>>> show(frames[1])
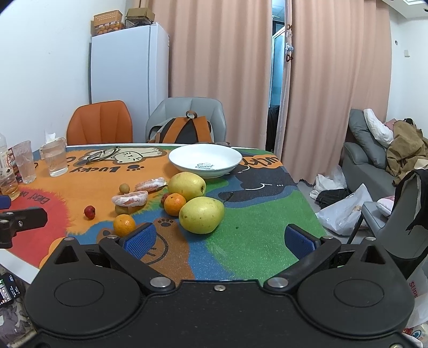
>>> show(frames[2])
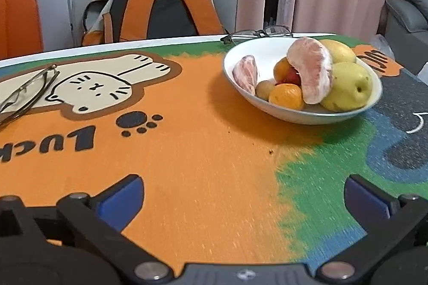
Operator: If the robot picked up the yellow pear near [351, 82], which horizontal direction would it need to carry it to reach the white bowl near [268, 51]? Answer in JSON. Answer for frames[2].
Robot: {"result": "left"}
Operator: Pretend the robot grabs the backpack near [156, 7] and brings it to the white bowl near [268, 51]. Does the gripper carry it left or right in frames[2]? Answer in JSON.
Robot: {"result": "right"}
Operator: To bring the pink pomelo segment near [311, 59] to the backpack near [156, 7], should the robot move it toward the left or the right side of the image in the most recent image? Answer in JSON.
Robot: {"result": "left"}
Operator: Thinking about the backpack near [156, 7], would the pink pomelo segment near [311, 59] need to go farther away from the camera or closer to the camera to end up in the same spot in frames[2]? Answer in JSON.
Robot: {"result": "farther"}
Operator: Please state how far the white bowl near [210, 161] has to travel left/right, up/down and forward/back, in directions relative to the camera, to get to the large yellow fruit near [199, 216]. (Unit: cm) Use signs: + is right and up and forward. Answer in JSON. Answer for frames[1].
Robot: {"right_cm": -0.2, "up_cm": -10.6, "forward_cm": -29.8}
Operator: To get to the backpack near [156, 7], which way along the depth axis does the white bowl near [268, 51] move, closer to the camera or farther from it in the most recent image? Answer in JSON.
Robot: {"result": "farther"}
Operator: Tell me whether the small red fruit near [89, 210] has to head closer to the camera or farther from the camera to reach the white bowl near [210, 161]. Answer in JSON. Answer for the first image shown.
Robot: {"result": "farther"}
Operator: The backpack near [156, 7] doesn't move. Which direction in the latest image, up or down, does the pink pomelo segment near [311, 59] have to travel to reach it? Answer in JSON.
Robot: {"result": "up"}
